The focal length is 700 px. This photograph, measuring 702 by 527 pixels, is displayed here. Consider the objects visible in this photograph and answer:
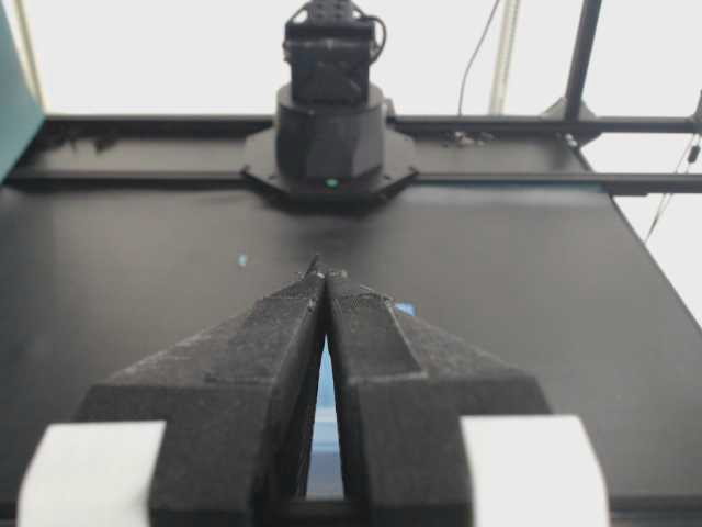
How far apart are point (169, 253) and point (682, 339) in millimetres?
458

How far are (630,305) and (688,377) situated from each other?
0.310ft

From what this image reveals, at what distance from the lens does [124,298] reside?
599 millimetres

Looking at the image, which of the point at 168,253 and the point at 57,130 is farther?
the point at 57,130

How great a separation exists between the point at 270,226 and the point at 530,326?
0.920ft

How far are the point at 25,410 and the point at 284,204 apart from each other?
35.7 centimetres

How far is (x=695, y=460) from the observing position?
0.455 meters

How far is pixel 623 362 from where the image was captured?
1.769ft

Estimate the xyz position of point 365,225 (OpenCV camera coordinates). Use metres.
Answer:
(0.028, -0.034, 0.719)

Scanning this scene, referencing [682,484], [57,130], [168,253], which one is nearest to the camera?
[682,484]

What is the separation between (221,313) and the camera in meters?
0.580

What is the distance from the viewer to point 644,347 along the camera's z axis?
0.555 m

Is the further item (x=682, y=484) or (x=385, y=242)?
(x=385, y=242)

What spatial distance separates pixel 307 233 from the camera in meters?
0.701

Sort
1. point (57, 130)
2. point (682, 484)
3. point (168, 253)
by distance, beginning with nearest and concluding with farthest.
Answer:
point (682, 484) → point (168, 253) → point (57, 130)

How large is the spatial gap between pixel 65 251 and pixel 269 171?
0.227m

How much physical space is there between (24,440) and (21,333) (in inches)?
4.93

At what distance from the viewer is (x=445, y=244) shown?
689 mm

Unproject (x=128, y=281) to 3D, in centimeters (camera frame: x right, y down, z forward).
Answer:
(-18.6, 2.0, 62.1)

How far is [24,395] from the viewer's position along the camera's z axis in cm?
49.4

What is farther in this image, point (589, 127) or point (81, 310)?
point (589, 127)

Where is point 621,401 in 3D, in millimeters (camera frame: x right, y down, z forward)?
(204, 102, 502)

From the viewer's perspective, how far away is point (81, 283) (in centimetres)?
61.7
